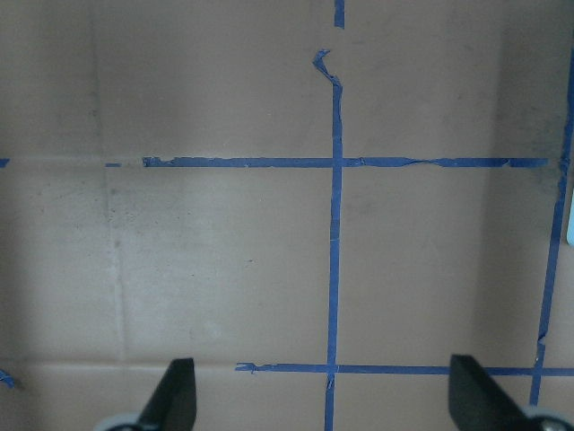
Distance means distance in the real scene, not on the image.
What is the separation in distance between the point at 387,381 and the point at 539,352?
17.8cm

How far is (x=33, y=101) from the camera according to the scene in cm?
44.1

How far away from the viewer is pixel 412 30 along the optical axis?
415 mm

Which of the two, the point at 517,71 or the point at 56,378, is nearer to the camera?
the point at 517,71

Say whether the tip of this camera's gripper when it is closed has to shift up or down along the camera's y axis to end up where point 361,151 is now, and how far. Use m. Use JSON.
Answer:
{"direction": "up", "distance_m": 0.125}

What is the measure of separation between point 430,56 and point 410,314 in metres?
0.28

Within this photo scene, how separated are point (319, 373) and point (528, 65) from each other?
404 millimetres

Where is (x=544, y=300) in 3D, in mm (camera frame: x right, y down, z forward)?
(284, 99, 464)

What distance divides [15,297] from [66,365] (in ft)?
0.33

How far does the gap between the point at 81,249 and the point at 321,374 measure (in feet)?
1.03

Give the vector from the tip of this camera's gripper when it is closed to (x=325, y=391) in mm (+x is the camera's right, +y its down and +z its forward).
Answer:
(28, 154, 335)

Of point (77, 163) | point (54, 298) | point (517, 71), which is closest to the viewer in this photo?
point (517, 71)

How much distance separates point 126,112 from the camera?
1.443 feet

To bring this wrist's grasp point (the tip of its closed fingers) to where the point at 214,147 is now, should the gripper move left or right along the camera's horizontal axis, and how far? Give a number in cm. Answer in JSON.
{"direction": "left", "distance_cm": 9.4}

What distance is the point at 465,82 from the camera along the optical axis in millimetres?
423

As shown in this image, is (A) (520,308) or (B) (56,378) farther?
(B) (56,378)

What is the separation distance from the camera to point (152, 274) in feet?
1.55

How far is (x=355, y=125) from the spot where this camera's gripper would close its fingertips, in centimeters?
31.9

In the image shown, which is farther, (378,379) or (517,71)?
(378,379)

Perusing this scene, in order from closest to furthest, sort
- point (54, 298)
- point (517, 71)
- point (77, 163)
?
point (517, 71), point (77, 163), point (54, 298)

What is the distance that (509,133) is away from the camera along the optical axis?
0.43 metres

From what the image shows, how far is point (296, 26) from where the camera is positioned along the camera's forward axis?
0.42 m

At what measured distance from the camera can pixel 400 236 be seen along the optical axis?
1.495 feet

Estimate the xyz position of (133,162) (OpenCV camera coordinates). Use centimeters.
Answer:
(-17.3, -5.4, 45.0)

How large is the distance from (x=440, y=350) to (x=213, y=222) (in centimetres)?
30.0

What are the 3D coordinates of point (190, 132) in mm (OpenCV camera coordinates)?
(-108, -85, 442)

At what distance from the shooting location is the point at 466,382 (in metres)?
0.13
